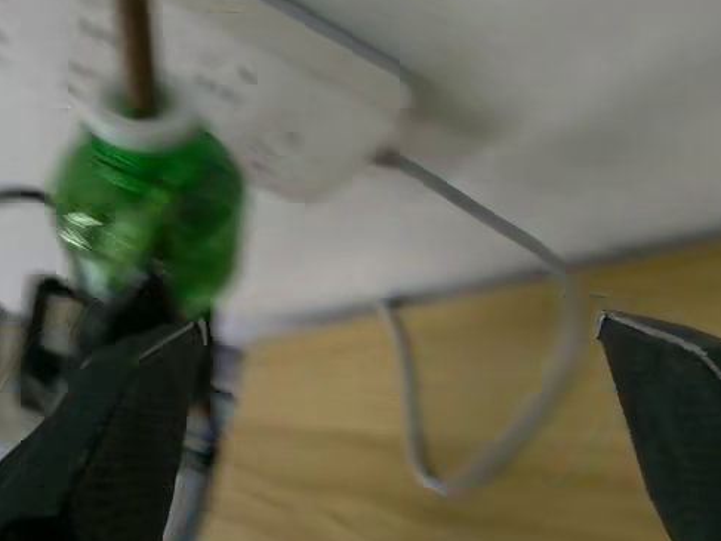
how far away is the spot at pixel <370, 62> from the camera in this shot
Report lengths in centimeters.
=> 22.3
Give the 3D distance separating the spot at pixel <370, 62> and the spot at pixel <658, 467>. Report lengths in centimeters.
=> 18.0
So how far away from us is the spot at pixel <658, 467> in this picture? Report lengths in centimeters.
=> 8.6
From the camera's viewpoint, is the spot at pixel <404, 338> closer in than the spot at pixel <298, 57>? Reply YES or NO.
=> NO.
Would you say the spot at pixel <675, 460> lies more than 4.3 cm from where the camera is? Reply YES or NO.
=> YES.
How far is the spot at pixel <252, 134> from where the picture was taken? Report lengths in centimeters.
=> 25.3
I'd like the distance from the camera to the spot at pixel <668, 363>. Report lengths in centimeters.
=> 8.3
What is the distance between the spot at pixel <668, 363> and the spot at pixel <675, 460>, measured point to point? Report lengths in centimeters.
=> 1.3
